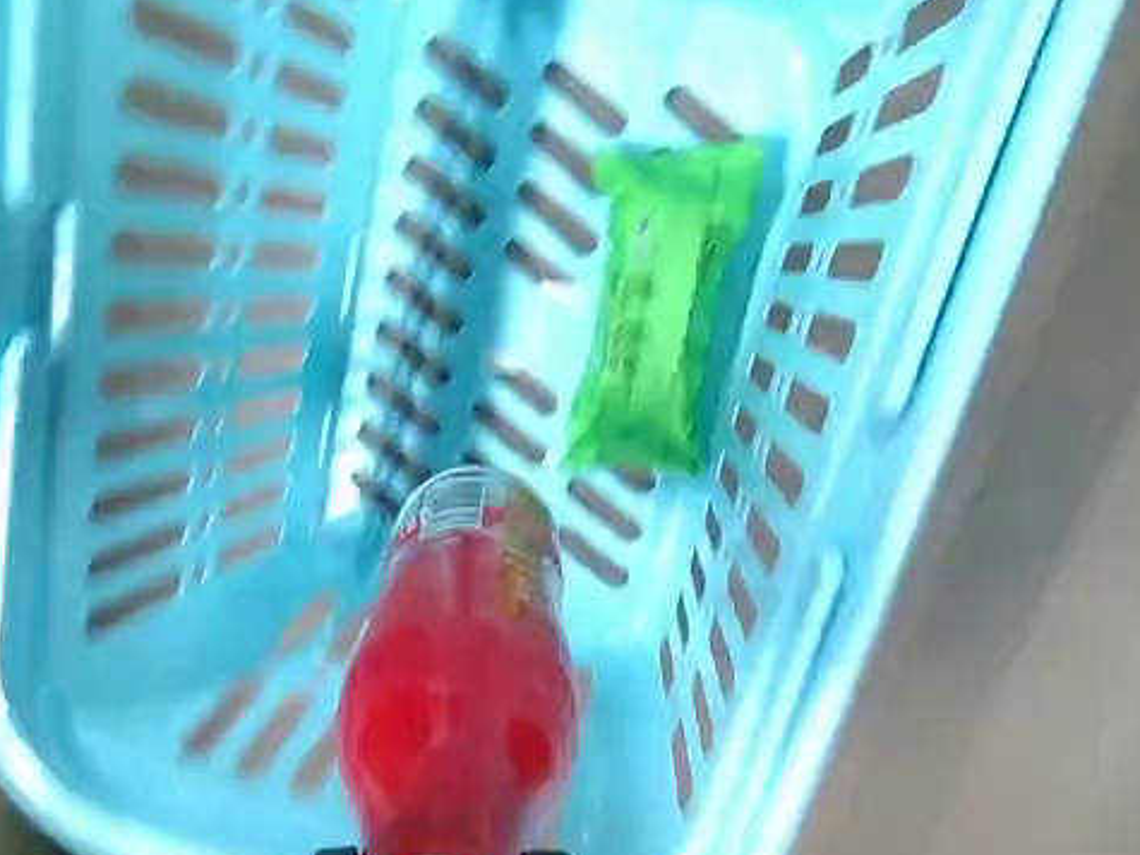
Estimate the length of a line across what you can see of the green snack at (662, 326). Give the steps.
Physical span ~ 11.7 cm
Edges: (648, 467), (681, 149)
Span in the image = sqrt((681 - 648)**2 + (467 - 149)**2) = 320 px
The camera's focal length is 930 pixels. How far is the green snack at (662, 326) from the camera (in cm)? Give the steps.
Depth = focal length * physical span / span in the image = 930 * 11.7 / 320 = 34.0 cm
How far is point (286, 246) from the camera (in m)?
0.34
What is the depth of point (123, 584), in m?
0.30
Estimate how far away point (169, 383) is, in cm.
29.6
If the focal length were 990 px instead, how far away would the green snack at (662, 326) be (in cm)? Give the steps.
Depth = focal length * physical span / span in the image = 990 * 11.7 / 320 = 36.2 cm
